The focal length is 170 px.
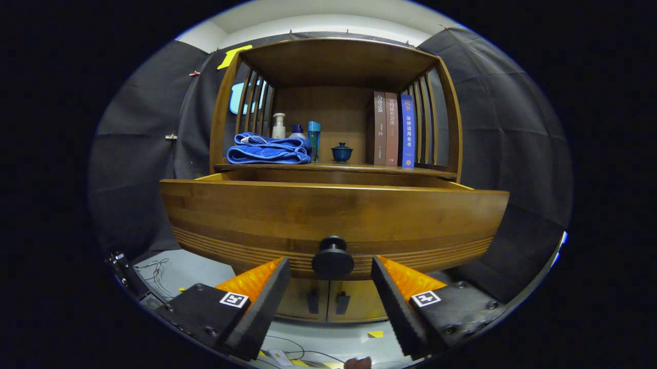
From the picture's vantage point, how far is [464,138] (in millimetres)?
686

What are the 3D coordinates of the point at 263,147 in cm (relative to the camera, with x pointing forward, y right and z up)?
(32.0, -14.4, 10.6)

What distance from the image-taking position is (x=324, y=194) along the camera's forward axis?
15.9cm

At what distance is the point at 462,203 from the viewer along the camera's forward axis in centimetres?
16.0

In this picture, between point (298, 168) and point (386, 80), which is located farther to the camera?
point (386, 80)

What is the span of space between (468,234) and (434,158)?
0.286m

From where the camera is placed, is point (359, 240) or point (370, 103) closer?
point (359, 240)

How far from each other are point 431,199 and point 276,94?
2.330 ft

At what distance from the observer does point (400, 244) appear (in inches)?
6.74

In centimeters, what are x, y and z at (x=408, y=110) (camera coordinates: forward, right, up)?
(42.4, 23.3, 28.4)

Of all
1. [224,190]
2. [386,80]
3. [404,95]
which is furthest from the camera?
[386,80]

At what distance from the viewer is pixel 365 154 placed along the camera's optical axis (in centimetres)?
62.7

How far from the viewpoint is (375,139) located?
0.460 metres

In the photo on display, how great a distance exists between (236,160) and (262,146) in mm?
66

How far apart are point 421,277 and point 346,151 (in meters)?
0.482

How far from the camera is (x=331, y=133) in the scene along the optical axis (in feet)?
2.001

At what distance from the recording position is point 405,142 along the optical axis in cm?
45.2
